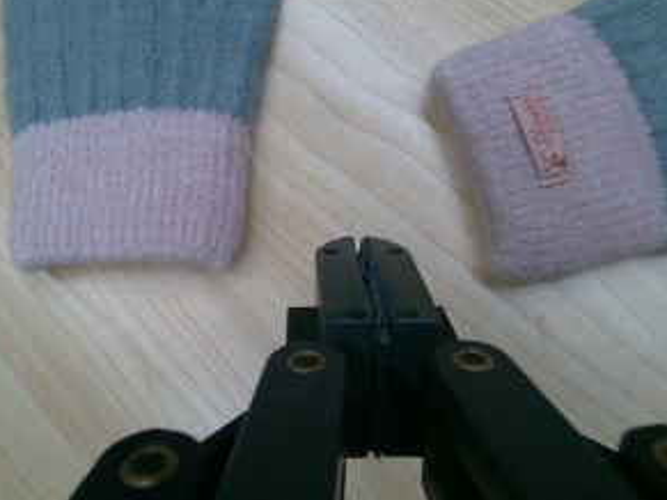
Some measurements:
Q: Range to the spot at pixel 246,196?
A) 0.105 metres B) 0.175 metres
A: B
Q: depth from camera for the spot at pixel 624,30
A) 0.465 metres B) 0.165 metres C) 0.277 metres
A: B
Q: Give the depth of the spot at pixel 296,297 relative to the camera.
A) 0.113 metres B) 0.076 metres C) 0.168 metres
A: C
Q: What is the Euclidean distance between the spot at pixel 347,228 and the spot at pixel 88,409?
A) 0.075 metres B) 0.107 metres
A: B
